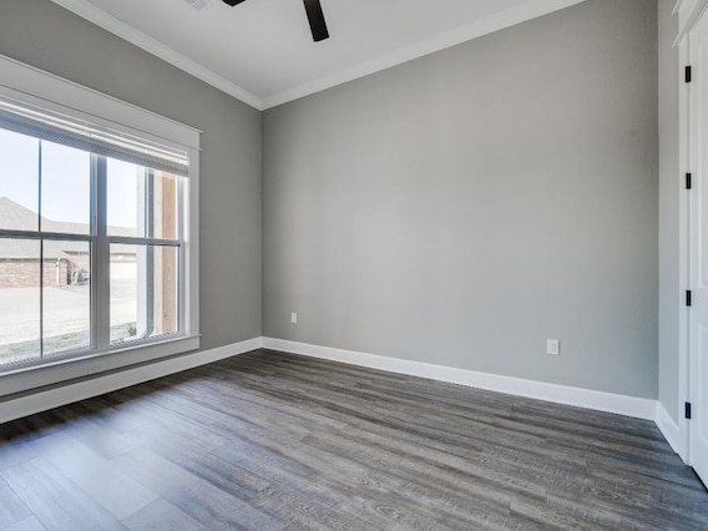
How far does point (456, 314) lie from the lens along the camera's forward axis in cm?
302

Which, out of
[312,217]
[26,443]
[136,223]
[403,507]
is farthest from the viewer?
[312,217]

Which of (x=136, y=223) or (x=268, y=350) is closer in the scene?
(x=136, y=223)

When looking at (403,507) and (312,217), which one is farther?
(312,217)

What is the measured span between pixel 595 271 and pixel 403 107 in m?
2.29

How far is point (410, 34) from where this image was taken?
303cm

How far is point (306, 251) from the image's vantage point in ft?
13.1

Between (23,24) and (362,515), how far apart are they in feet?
12.9

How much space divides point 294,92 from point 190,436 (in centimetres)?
380

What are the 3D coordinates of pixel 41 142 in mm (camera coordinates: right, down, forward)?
(-2424, -954, 2472)

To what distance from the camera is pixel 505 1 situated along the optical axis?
2634 millimetres

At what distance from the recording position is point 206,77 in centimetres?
361

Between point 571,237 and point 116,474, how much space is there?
3.41 meters

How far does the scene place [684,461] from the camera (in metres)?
1.81

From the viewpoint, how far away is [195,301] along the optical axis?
3.55m

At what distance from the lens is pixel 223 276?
3.89 metres

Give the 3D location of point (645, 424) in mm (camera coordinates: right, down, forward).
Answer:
(2032, 1108, 2254)

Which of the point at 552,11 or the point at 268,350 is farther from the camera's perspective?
the point at 268,350

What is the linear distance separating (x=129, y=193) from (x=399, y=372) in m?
3.19

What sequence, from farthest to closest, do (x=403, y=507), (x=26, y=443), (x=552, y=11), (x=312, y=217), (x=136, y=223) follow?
(x=312, y=217)
(x=136, y=223)
(x=552, y=11)
(x=26, y=443)
(x=403, y=507)

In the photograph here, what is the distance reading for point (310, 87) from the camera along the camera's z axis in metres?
3.87

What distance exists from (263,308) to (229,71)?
2.88 m

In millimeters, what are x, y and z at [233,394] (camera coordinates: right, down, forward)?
(-1053, 1129, 2801)
